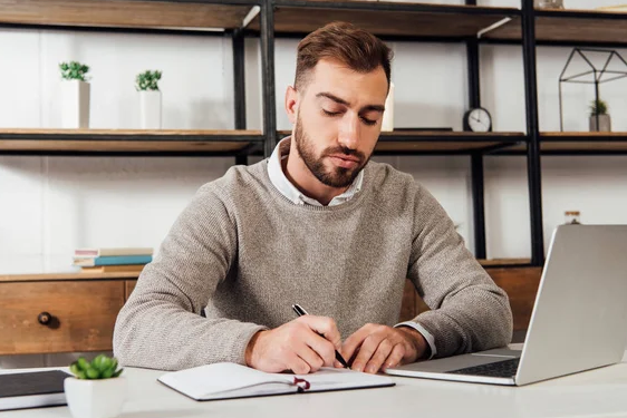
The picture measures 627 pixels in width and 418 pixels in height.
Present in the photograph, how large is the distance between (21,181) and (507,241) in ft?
5.82

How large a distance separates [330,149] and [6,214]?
1.51m

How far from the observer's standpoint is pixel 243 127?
2.86 m

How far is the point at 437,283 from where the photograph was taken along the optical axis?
170 cm

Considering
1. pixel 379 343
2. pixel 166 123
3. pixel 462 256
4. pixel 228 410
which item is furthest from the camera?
pixel 166 123

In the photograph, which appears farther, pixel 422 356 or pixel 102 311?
pixel 102 311

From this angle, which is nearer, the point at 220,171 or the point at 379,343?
the point at 379,343

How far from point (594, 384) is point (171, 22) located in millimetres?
2099

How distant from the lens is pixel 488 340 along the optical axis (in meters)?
1.49

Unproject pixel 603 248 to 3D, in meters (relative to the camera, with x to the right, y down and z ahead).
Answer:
(0.39, 0.05, 1.10)

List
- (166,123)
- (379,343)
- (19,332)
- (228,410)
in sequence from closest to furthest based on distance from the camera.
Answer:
1. (228,410)
2. (379,343)
3. (19,332)
4. (166,123)

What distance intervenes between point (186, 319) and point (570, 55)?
241 centimetres

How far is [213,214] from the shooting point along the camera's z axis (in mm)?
1603

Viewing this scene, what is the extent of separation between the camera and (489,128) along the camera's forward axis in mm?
3029

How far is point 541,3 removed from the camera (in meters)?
2.94

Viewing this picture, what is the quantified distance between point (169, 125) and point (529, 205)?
131cm

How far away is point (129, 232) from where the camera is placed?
281 cm

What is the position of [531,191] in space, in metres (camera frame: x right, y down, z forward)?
(0.74, -0.06, 2.79)

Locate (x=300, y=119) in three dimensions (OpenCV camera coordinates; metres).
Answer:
(-0.03, -0.19, 1.73)

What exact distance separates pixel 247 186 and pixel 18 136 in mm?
1037

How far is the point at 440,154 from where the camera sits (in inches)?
122

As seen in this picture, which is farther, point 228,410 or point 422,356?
point 422,356

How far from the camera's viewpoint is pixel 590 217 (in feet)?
10.6
